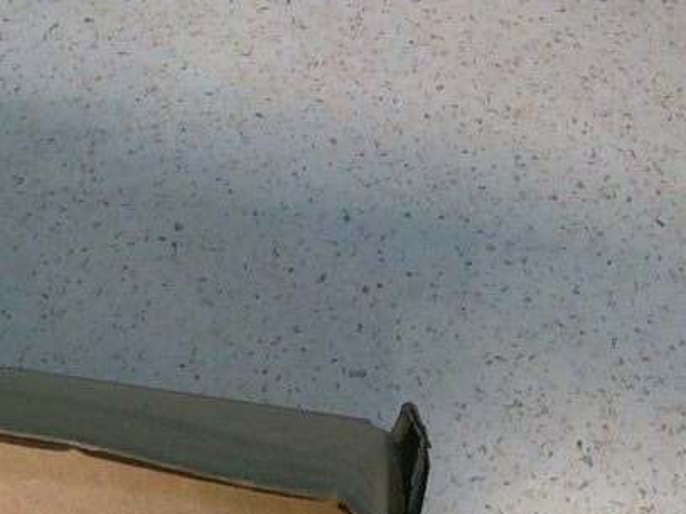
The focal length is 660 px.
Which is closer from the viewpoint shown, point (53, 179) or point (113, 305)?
point (113, 305)

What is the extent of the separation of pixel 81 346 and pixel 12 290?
0.044 metres

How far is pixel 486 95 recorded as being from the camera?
13.17 inches

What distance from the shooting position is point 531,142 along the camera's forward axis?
0.323 metres

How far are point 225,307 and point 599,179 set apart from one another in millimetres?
185

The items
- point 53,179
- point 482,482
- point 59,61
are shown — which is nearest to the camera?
point 482,482

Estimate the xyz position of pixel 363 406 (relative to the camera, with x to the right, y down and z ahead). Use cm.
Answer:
(0.9, 6.3, 27.4)

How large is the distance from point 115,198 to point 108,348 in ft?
0.242

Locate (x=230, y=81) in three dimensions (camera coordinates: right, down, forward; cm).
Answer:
(-5.6, -8.7, 34.3)

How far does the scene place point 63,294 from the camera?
300 millimetres

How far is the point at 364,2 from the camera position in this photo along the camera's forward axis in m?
0.360

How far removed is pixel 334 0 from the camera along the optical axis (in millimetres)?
361

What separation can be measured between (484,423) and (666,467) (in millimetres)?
77

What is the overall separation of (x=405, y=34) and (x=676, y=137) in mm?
145

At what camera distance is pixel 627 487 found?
0.842 feet

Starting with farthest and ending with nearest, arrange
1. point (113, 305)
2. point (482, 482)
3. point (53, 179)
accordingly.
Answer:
point (53, 179) > point (113, 305) > point (482, 482)

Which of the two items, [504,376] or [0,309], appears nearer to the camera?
[504,376]

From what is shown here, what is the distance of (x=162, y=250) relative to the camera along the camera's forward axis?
30.7 centimetres

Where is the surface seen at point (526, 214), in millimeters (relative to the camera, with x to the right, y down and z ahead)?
(86, -19, 308)

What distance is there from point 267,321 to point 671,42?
0.826 feet

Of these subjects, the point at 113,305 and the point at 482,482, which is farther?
the point at 113,305

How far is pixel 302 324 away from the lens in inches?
11.42

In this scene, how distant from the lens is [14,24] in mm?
362
